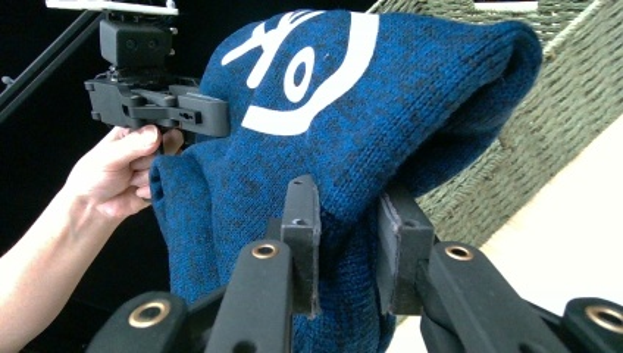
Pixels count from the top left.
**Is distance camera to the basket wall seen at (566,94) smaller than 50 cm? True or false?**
True

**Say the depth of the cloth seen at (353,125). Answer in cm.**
It's roughly 8.7 cm from the lens.

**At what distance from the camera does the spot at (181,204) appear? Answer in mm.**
Estimated at 184 mm.

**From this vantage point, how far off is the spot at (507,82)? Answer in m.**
Roughly 0.080 m.

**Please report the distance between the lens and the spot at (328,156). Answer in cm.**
Maybe 9.1 cm.

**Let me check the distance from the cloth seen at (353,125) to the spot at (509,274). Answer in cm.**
It comes to 24.2 cm.

